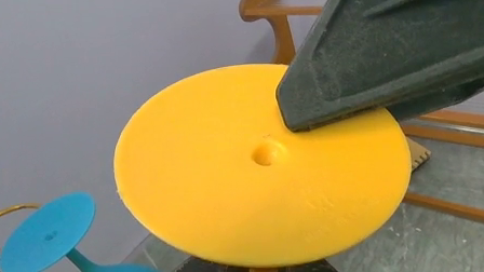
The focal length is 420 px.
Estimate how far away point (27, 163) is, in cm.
59.5
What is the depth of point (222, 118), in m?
0.116
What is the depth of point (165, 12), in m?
0.718
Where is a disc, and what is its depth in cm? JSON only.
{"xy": [238, 190], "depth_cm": 9.7}
